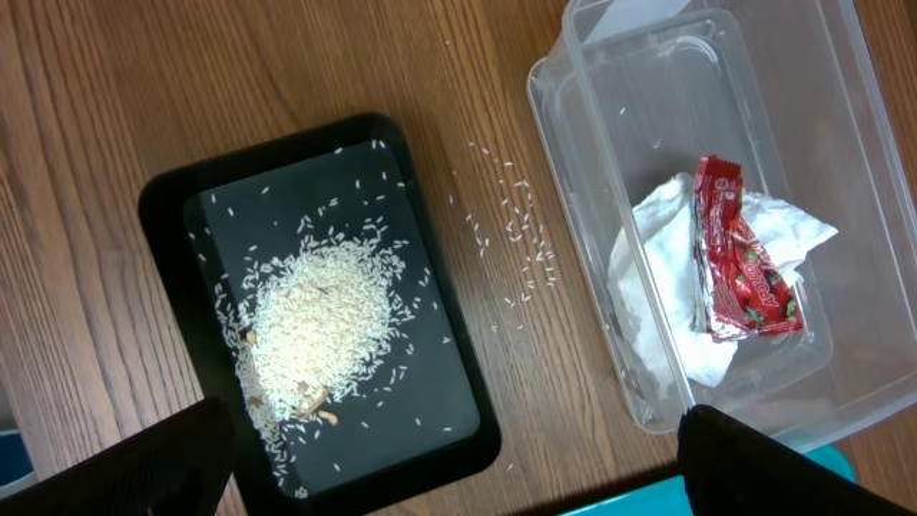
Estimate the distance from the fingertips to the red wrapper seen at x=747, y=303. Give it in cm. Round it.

31 centimetres

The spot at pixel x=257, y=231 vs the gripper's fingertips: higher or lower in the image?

higher

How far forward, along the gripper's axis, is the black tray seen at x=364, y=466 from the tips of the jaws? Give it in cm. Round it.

19 centimetres

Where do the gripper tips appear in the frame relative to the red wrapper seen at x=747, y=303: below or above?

below

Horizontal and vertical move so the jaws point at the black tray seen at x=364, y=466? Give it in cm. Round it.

left by 8 centimetres; down by 23 centimetres

